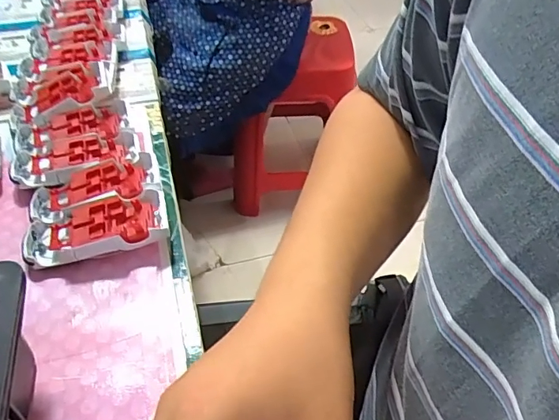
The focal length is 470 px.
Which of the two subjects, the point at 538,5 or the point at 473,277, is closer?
the point at 538,5

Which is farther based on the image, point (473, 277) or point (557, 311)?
point (473, 277)

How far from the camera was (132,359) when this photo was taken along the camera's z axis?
0.38 metres

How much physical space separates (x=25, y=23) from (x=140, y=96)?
26.7 centimetres

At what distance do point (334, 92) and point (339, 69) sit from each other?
0.08 m

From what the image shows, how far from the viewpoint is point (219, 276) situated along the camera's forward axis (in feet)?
4.26

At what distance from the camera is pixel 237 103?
1.14 meters

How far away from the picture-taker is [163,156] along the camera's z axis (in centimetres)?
54.2

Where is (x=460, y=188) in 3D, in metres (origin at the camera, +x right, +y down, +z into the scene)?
(0.090, -0.011, 0.235)

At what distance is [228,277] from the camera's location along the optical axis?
1307mm

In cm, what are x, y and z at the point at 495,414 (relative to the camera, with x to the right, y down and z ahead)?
(10.8, 10.2, 23.7)

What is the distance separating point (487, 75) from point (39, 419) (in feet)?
1.19

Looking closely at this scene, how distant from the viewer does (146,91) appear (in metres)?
0.62

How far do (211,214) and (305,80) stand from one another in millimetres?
458

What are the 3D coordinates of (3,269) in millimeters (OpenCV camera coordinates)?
(-185, 40, 318)

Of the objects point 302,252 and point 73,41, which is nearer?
point 302,252

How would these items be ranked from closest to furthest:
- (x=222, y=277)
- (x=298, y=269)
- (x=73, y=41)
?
(x=298, y=269), (x=73, y=41), (x=222, y=277)

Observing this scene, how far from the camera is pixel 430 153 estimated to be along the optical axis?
357 millimetres

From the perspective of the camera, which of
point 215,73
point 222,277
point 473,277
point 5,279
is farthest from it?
point 222,277

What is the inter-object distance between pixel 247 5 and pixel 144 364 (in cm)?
85.4

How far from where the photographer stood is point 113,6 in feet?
2.35

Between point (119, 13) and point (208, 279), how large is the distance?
0.75 metres

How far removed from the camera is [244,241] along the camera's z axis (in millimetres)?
1416
